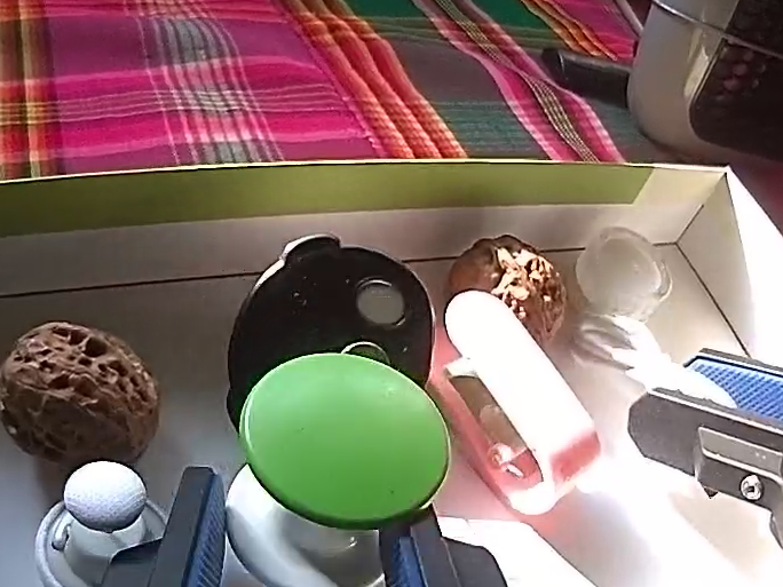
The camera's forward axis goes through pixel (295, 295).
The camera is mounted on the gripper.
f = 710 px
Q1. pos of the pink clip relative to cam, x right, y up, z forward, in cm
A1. (4.5, -2.4, 13.7)

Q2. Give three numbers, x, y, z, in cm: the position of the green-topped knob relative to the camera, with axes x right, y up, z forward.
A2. (0.7, -2.0, 10.6)

